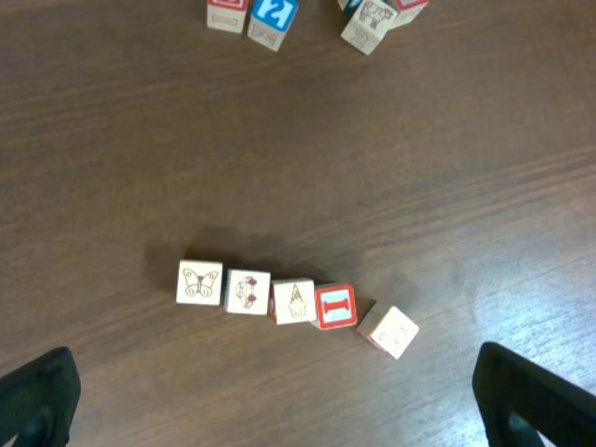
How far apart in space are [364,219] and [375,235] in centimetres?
1.7

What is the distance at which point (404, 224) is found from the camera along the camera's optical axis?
35.7 cm

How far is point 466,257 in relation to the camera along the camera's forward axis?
14.49 inches

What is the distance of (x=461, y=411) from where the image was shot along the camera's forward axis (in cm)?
35.5

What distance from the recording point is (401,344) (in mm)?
315

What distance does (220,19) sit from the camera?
320mm

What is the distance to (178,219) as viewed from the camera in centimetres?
31.3

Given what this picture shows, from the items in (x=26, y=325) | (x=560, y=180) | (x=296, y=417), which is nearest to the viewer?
(x=26, y=325)

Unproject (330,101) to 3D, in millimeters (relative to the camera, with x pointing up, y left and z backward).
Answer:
(106, -28, -351)

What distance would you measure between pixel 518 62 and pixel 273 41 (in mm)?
244

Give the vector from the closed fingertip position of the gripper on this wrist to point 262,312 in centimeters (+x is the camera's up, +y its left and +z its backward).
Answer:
(-3.1, 2.1, -19.7)

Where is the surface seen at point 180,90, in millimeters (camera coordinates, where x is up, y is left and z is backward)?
(108, 95, -322)

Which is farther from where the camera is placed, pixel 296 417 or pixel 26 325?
pixel 296 417

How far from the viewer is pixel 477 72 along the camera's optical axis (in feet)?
1.27

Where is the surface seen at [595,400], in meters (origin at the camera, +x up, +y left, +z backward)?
(-0.030, -0.050, -0.069)

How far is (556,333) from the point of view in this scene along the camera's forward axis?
0.38m

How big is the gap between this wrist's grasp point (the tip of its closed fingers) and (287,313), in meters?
0.20

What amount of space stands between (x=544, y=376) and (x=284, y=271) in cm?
25.9

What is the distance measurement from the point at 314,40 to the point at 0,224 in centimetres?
29.1

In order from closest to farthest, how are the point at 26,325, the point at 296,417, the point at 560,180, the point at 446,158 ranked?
the point at 26,325, the point at 296,417, the point at 446,158, the point at 560,180

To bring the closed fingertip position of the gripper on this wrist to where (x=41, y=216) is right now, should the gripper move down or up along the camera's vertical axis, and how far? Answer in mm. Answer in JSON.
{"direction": "up", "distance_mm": 39}

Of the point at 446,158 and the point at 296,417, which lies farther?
the point at 446,158

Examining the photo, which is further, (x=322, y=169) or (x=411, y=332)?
(x=322, y=169)

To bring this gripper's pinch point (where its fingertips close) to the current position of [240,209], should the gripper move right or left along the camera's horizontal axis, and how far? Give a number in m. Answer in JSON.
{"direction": "left", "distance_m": 0.042}

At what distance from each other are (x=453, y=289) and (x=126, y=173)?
0.29m

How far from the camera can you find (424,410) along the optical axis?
1.137ft

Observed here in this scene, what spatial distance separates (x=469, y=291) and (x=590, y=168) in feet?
0.60
